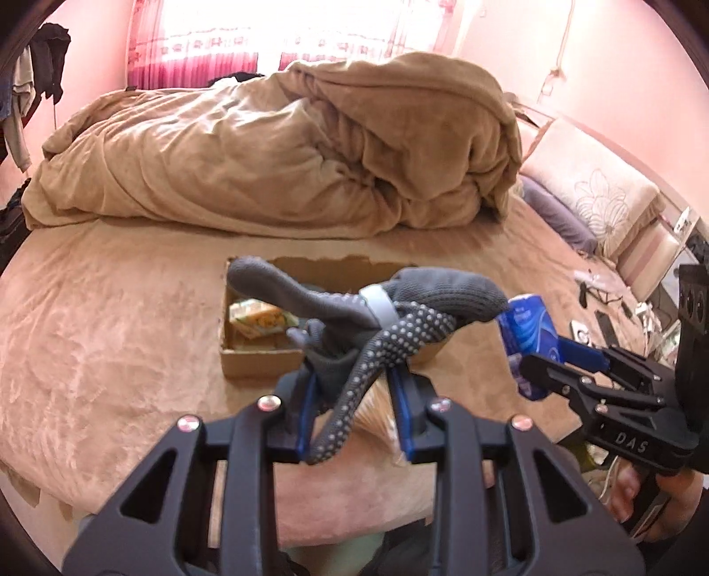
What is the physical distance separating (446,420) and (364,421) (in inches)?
8.03

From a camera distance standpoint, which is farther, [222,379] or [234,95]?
[234,95]

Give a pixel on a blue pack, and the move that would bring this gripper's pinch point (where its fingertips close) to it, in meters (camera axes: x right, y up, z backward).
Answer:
[527,328], offset (0.117, 0.007, -0.022)

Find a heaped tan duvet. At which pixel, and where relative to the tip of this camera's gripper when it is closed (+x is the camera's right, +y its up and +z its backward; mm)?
[275, 146], offset (-119, 251, -238)

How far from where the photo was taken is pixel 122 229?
1.237 feet

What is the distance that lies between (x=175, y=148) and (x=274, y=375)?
16.29 inches

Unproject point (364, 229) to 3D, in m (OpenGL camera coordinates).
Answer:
(0.023, 0.107, -0.505)

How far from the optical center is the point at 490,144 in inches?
14.97

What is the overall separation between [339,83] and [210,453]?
1.572 ft

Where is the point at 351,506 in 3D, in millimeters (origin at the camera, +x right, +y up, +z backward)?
(-1, -221, -207)

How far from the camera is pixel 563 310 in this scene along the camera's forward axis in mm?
501

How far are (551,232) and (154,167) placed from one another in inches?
49.11

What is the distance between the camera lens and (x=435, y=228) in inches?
23.96

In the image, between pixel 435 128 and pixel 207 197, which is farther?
pixel 207 197

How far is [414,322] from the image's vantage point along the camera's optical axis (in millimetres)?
101

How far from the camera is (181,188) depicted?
0.37 m

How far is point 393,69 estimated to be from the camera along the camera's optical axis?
28.5 cm

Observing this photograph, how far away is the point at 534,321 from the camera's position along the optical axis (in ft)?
0.52

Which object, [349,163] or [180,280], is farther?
[349,163]
